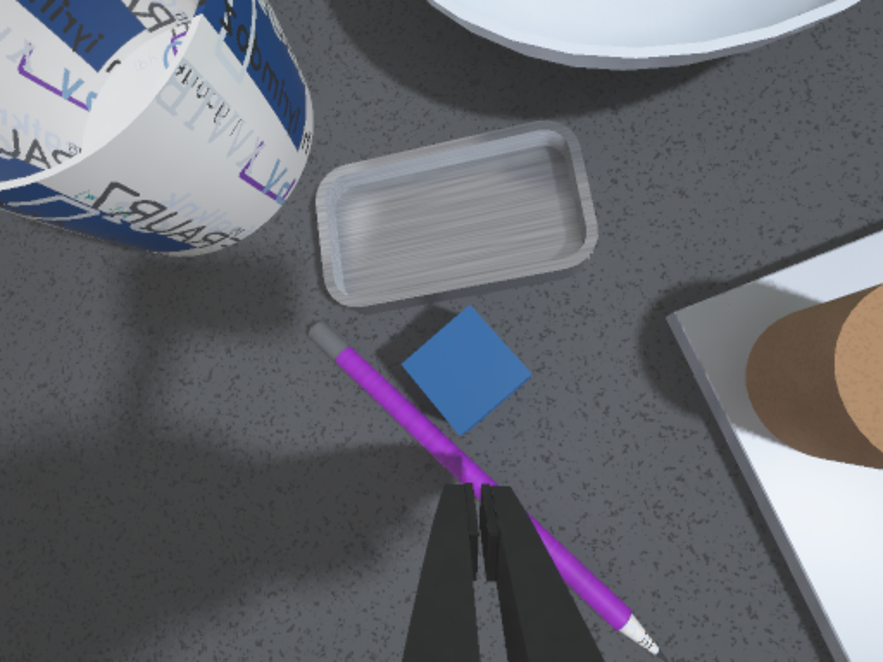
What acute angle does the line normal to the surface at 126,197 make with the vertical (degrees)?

88 deg.

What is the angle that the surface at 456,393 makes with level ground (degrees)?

0 deg.

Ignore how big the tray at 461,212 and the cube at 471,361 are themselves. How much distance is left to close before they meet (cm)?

0.9 cm.

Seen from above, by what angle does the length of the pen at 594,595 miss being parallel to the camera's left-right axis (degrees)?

42 deg.

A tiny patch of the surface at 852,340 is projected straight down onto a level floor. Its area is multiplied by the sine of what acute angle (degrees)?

90 deg.

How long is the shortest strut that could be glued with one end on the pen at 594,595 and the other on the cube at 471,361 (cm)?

0.6 cm.

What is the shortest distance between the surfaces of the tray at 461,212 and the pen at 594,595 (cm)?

0.9 cm.

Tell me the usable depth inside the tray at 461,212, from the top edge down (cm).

1.0 cm.

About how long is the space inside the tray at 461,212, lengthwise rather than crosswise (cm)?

8.4 cm.

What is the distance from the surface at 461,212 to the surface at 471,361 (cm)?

5.9 cm.

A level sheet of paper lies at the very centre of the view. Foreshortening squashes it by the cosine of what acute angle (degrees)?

13 deg.

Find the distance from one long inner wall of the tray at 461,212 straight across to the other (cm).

4.4 cm.

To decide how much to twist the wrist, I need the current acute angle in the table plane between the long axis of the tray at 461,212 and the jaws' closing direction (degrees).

11 deg.

